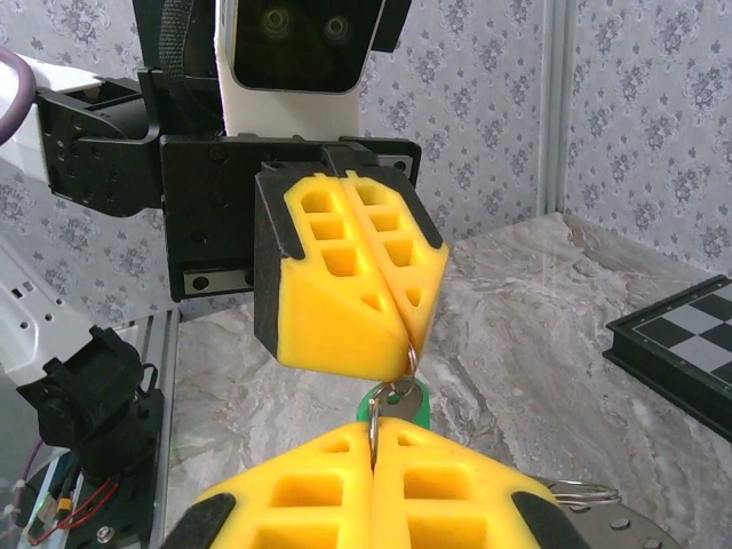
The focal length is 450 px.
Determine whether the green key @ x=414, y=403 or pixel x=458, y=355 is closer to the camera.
The green key @ x=414, y=403
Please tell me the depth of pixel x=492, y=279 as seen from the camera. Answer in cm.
Approximately 67.3 cm
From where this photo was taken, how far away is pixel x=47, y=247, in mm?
Approximately 638 mm
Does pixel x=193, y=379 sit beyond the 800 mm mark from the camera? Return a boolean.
False
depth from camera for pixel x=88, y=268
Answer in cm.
Approximately 66.8 cm
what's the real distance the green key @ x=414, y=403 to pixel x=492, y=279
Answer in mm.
Approximately 581 mm
